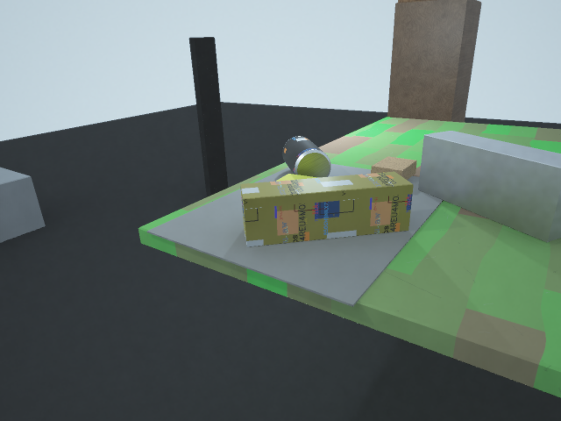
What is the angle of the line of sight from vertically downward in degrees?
around 67 deg
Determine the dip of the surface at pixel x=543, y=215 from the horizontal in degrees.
around 90 deg
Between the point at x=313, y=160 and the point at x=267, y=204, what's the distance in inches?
around 9 inches
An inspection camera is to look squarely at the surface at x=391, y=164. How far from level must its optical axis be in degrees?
around 89 deg
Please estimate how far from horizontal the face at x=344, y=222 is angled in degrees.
around 90 deg
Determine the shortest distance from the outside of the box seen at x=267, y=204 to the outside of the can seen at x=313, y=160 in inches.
around 6 inches
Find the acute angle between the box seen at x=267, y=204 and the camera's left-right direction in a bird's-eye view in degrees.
around 9 deg
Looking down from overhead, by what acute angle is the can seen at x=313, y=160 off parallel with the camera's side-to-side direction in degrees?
around 80 deg
